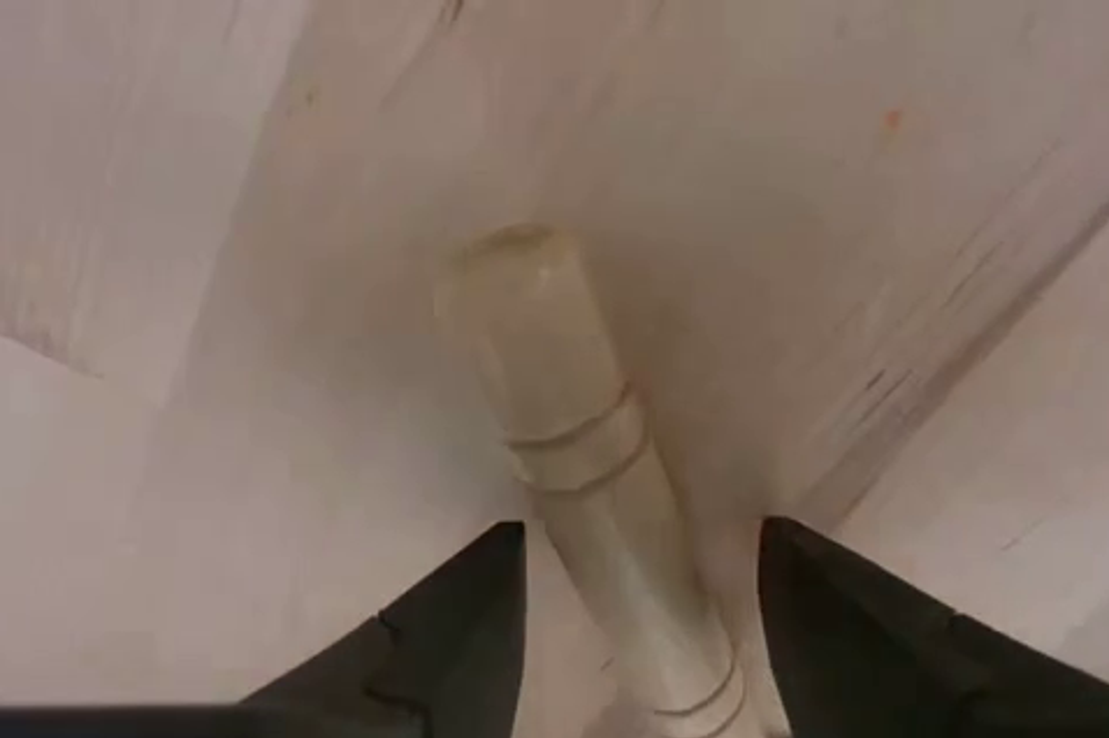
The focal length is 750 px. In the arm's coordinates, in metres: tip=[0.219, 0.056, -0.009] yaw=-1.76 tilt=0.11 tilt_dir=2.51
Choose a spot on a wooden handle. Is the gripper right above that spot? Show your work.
Wooden handle: pixel (518, 309)
Where the gripper would land: (647, 549)
Offset right in the picture ≈ -0.017 m
Offset up in the picture ≈ 0.039 m
Picture right, in the arm's axes = (cos(yaw), sin(yaw)) = (cos(-1.76), sin(-1.76)) = (-0.188, -0.982)
Picture up, in the arm's axes = (-sin(yaw), cos(yaw)) = (0.982, -0.188)
Move = offset right * picture right + offset up * picture up = -0.017 * (-0.188, -0.982) + 0.039 * (0.982, -0.188) = (0.041, 0.009) m
Goal = tip + move = (0.219, 0.056) + (0.041, 0.009) = (0.260, 0.065) m
Length of the move = sqrt(0.041^2 + 0.009^2) = 0.042 m
Lined up (within 0.02 m)? 0.042 >= 0.02, so no
